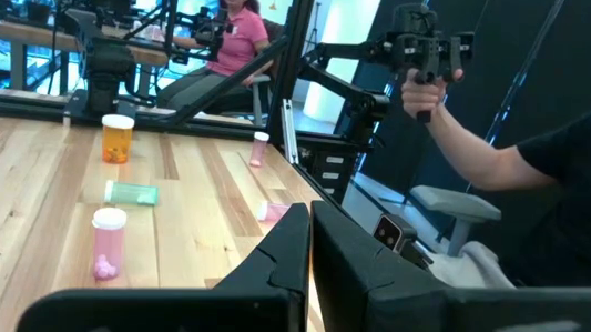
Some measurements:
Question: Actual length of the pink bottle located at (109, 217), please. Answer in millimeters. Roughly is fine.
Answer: 66 mm.

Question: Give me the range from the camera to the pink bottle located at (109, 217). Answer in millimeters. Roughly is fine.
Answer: 316 mm.

